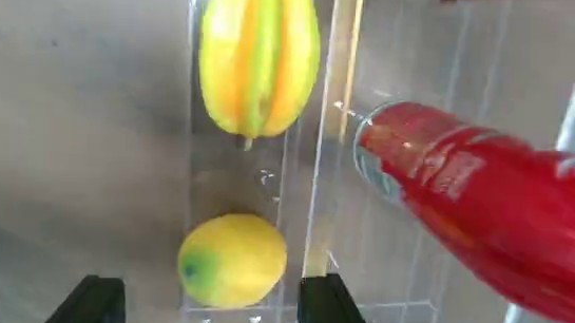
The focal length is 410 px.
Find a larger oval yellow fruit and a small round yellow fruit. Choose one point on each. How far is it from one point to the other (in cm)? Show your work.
Larger oval yellow fruit: pixel (259, 44), depth ≈ 21.8 cm
Small round yellow fruit: pixel (232, 261), depth ≈ 25.2 cm
Offset across the image ≈ 12.5 cm
Depth offset = 25.2 − 21.8 = 3.4 cm
Straight-line distance = √(offset across the image² + depth offset²) = √(12.5² + 3.4²) = 13.0 cm
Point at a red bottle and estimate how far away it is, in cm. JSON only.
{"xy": [474, 193], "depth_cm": 13.6}
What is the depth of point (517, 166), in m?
0.13
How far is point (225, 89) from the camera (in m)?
0.24
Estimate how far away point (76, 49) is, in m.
0.27
